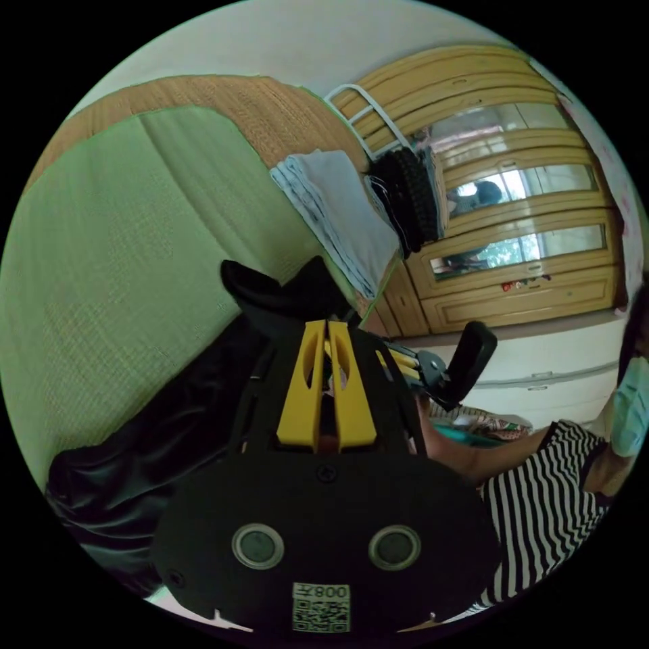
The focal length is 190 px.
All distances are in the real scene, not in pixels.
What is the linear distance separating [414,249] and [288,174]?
2.068 feet

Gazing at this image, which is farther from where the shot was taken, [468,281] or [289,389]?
[468,281]

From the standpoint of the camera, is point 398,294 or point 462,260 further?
point 398,294

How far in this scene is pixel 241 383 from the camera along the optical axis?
27.8 centimetres

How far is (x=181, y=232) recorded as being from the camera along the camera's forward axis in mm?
223

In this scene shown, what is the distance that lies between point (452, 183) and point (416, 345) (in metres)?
1.306

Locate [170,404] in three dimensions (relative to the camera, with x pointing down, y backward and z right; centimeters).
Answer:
(10.2, -19.6, -21.7)

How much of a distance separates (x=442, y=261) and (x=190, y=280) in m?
1.349

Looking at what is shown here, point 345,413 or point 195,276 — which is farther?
point 195,276

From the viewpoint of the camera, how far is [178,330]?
8.70 inches

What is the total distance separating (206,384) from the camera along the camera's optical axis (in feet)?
0.786

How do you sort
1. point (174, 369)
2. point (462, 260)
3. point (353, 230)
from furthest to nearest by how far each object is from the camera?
point (462, 260), point (353, 230), point (174, 369)

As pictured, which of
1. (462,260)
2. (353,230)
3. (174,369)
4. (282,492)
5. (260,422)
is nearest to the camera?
(282,492)

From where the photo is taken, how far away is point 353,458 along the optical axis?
51mm

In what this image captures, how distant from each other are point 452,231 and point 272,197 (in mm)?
1115

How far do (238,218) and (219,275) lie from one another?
125 millimetres

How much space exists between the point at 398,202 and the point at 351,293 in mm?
533

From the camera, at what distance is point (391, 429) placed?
0.064m

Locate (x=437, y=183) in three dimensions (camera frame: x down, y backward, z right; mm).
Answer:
(-594, -547, 446)

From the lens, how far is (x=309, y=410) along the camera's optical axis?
71mm

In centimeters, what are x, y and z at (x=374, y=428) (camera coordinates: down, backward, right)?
(3.7, -6.5, 1.8)

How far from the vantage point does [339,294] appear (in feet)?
1.465

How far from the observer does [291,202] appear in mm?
381
